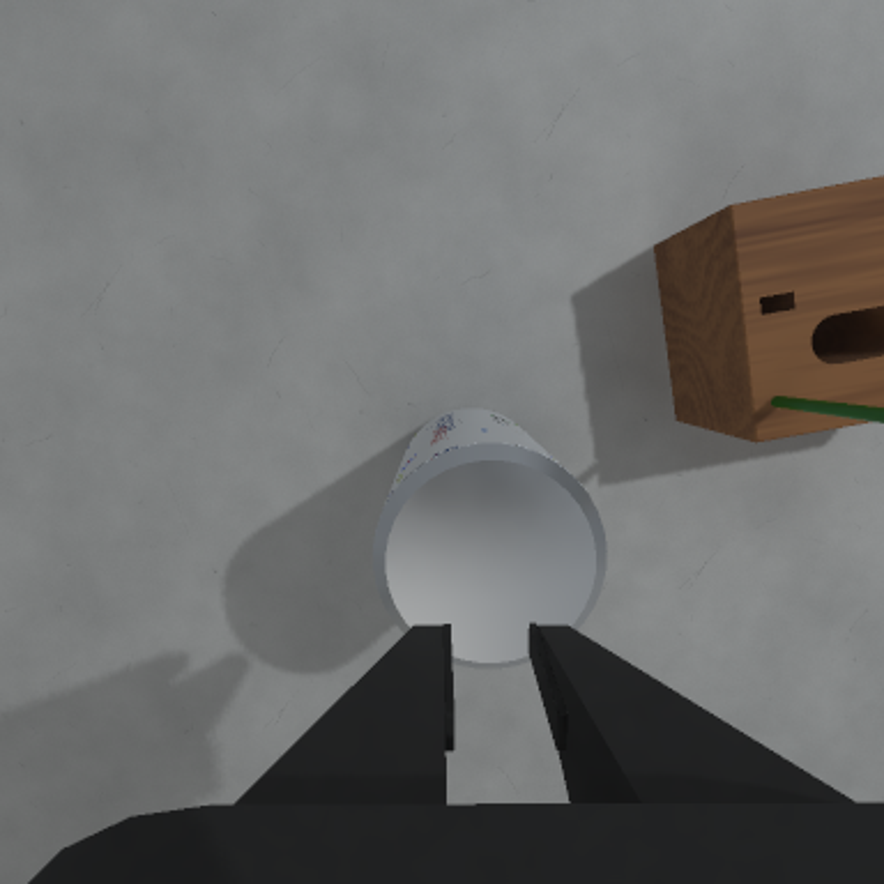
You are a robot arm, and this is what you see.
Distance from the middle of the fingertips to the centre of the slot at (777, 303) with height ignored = 12.7 centimeters
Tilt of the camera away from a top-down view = 8°
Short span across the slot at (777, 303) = 0.6 centimeters
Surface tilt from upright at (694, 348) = 0°
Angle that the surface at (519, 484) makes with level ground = 0°
